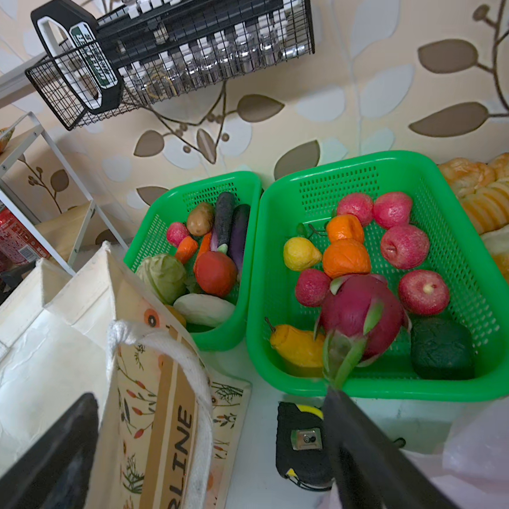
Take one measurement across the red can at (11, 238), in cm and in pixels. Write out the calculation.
Physical span ≈ 5.6 cm
Endpoints: (0, 250), (24, 227)
Span in the image = sqrt((24 - 0)^2 + (250 - 227)^2) = 33 px
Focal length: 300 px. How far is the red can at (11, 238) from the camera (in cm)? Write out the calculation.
Depth = focal length * physical span / span in the image = 300 * 5.6 / 33 = 50.9 cm
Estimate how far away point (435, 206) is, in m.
0.408
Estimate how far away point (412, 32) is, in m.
0.429
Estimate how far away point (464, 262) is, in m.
0.341
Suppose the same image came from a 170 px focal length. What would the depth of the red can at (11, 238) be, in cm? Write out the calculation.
Depth = focal length * physical span / span in the image = 170 * 5.6 / 33 = 28.8 cm
